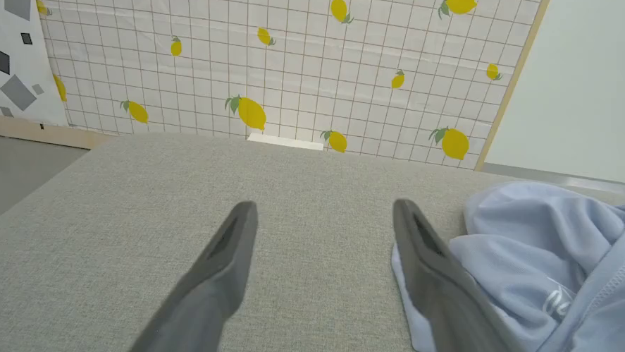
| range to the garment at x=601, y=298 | 8.0 inches. |
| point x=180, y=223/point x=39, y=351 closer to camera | Point x=39, y=351. |
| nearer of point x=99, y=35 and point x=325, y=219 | Point x=325, y=219. |
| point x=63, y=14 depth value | 34.6 inches. |
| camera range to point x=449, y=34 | 33.5 inches. |
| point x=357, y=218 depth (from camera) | 13.5 inches. |
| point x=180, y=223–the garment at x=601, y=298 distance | 12.7 inches. |
